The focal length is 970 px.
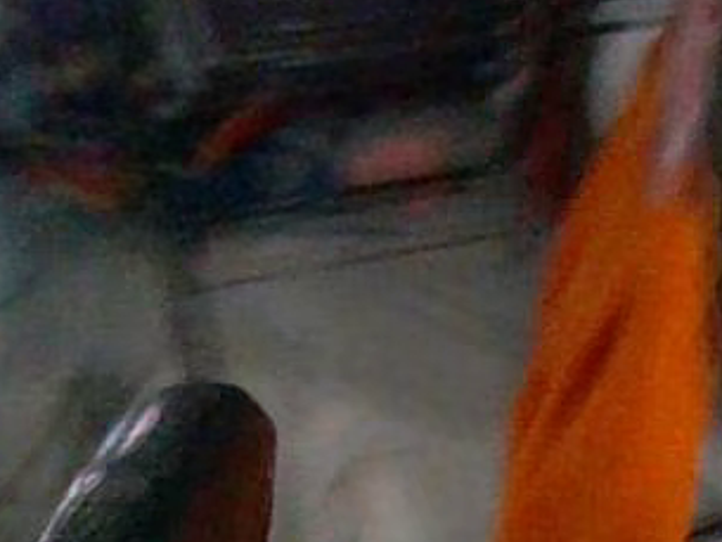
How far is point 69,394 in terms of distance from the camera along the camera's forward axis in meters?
1.070

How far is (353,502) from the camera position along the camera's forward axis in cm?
94.5

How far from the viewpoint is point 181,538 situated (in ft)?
0.244

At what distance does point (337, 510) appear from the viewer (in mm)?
940

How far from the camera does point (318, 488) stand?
95.6cm
